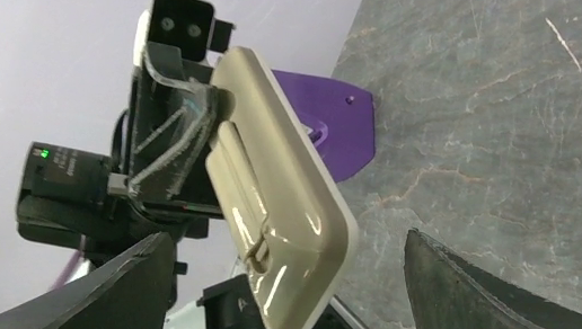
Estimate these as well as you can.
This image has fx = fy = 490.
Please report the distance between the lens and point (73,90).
about 26 inches
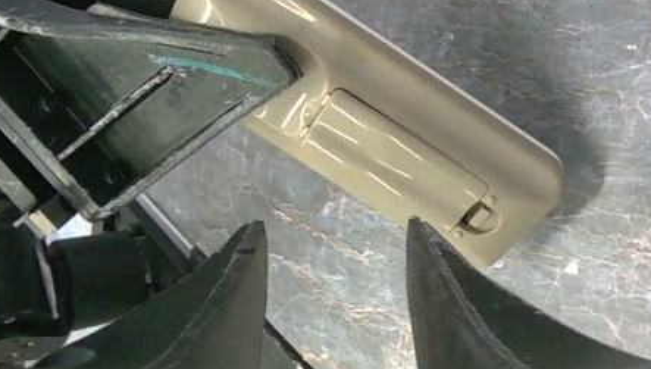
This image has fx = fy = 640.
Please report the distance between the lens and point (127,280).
about 17 inches
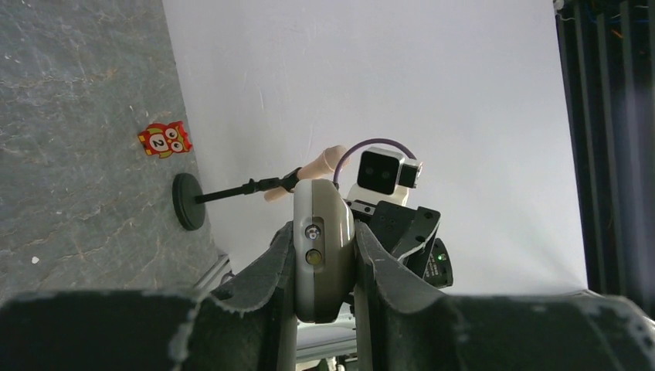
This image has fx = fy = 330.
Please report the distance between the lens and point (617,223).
about 78 inches
